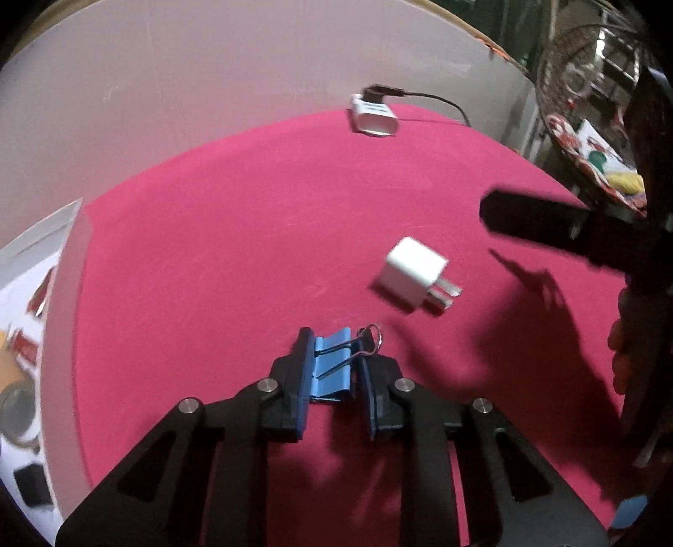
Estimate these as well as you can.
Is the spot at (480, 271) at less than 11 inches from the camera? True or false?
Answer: True
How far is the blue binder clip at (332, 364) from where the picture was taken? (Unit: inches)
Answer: 4.2
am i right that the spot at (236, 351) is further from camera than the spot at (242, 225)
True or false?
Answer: False
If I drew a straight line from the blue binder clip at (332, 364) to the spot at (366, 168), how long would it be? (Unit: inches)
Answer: 8.0
